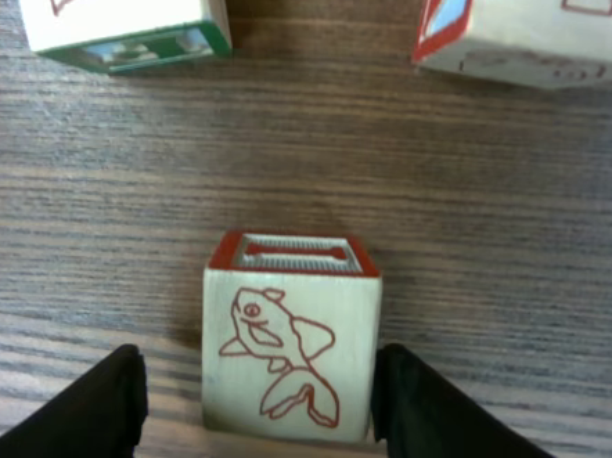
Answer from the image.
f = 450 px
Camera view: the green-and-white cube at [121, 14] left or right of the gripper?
Left

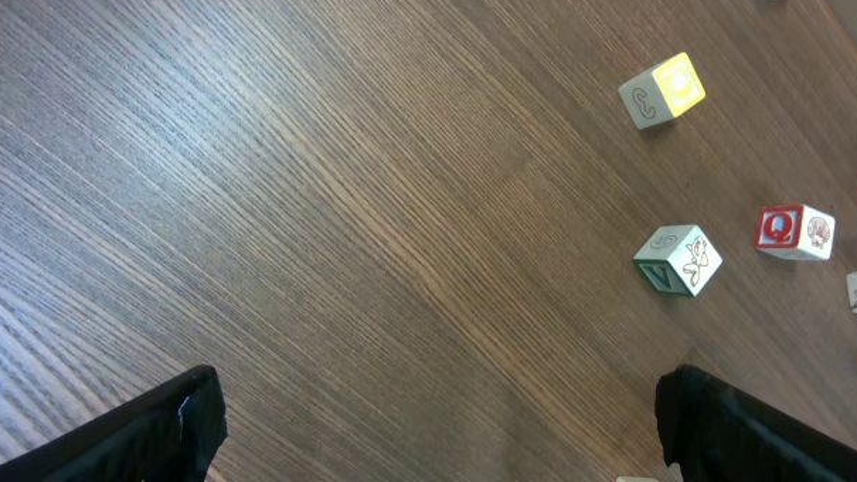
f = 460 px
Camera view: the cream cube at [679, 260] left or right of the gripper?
Right

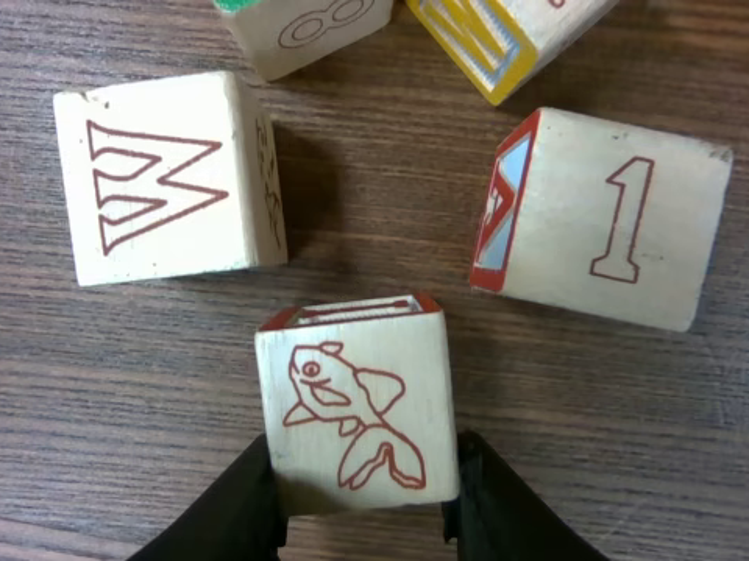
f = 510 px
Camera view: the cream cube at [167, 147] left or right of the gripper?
Left

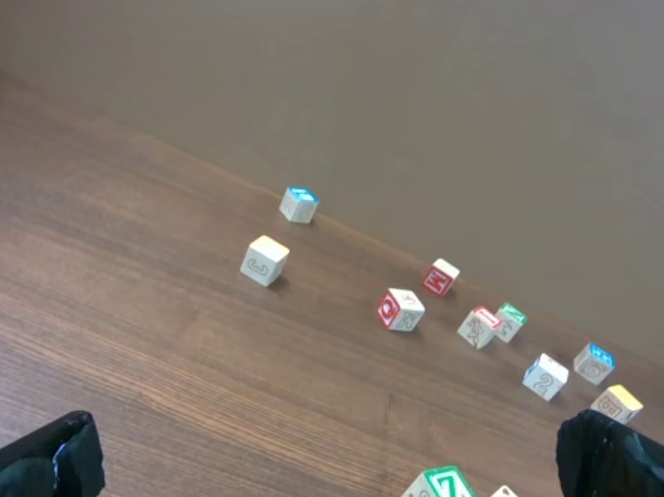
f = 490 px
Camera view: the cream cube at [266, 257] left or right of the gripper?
Left

